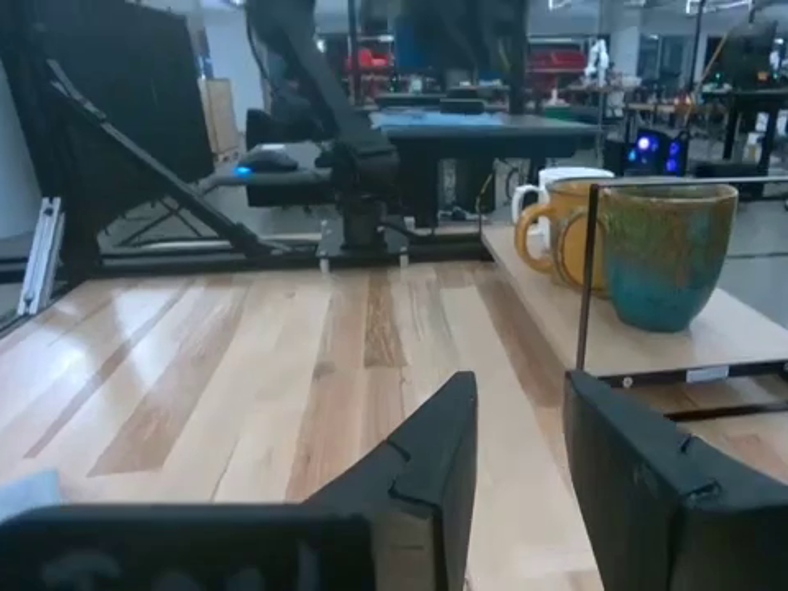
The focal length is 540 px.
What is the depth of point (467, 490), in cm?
8.4
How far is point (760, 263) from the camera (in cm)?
339.8
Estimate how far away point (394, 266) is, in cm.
74.2
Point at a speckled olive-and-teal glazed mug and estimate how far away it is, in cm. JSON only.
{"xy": [668, 222], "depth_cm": 39.3}
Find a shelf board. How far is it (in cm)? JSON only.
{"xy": [731, 337], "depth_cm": 43.8}
